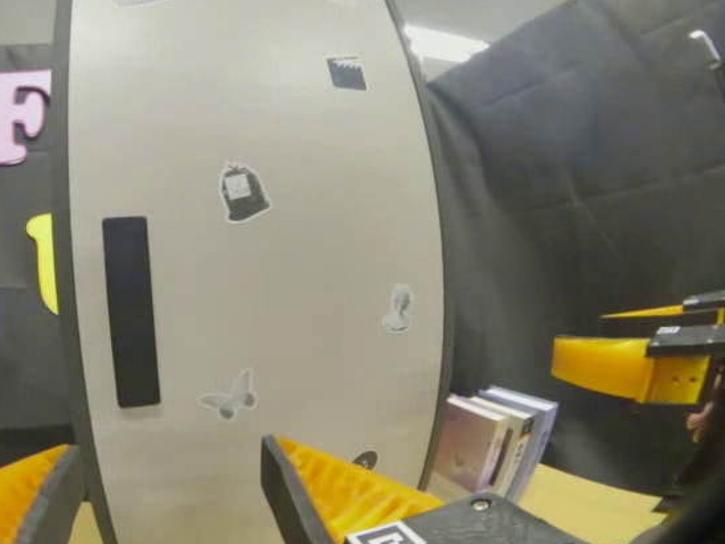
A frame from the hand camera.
From the camera's viewpoint, the closer of pixel (297, 306) and pixel (187, 339) is pixel (187, 339).
The depth offset of pixel (470, 297) relative to pixel (388, 322) is 97.2 centimeters.
Measured from the camera, pixel (97, 450) is 27.9 centimeters away.
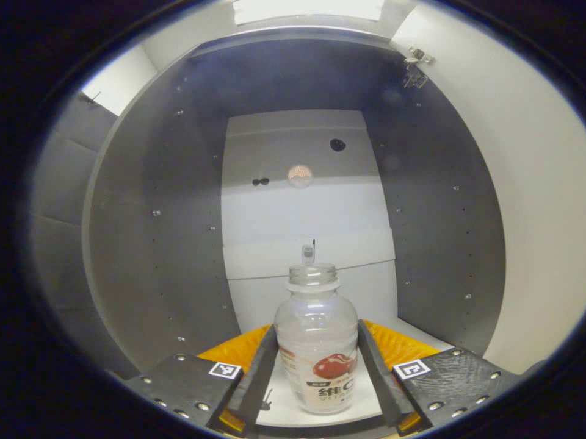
From the camera's viewpoint, the closer of pixel (377, 164) and pixel (162, 241) is pixel (162, 241).
Measured from the camera, pixel (345, 139) is 42.9 centimeters away.
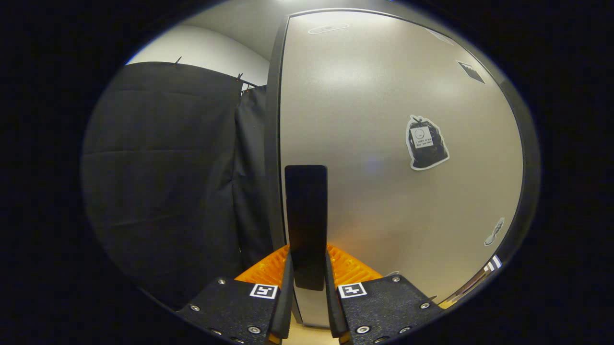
From the camera's viewpoint, the closer of pixel (343, 196) and pixel (255, 190) is pixel (343, 196).
Measured from the camera, pixel (281, 179) is 16.7 centimeters away.
